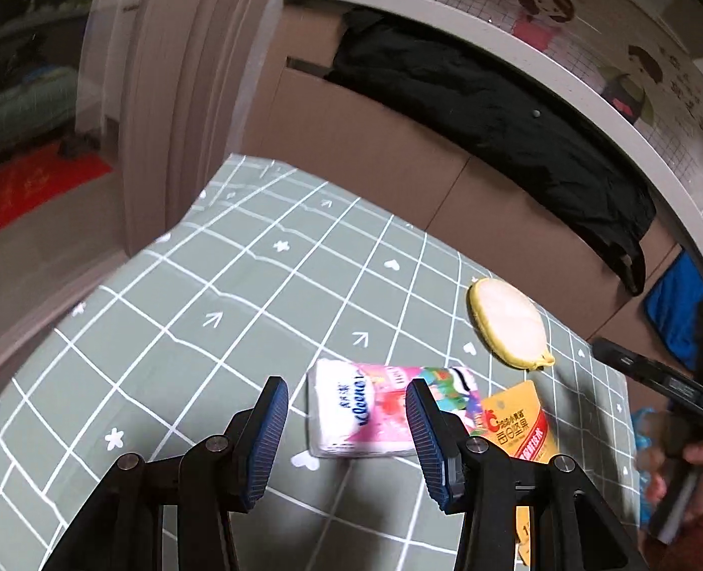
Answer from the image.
- the surface at <551, 234> camera distance (cm): 48.6
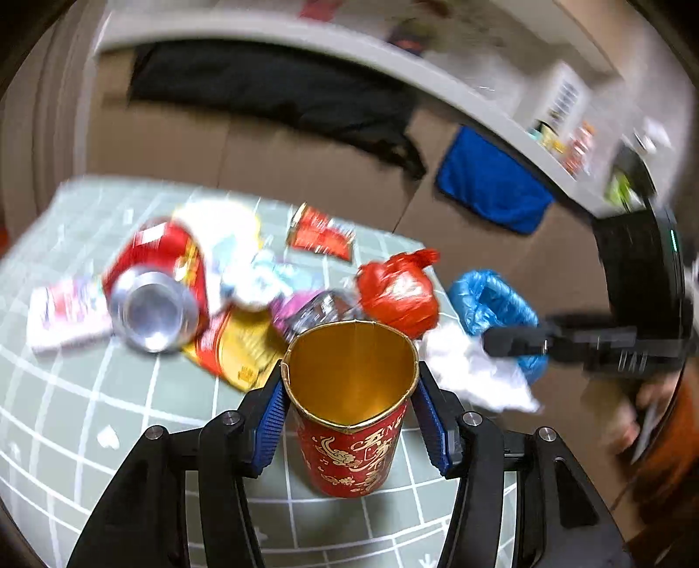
- the surface at <225, 186> camera distance (cm): 54.5
